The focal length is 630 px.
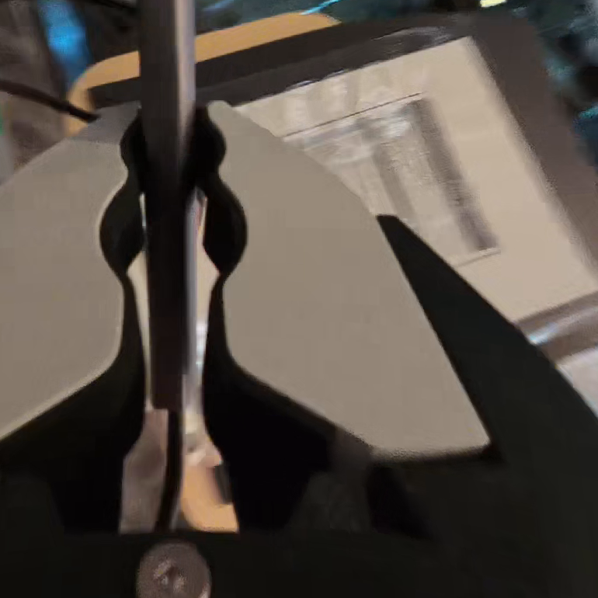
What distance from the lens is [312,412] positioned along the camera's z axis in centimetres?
7.3

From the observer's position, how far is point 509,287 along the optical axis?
18.84 inches

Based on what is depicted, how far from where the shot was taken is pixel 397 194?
467 mm

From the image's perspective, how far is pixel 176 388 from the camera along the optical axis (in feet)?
0.426

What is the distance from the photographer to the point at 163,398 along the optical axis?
131 millimetres
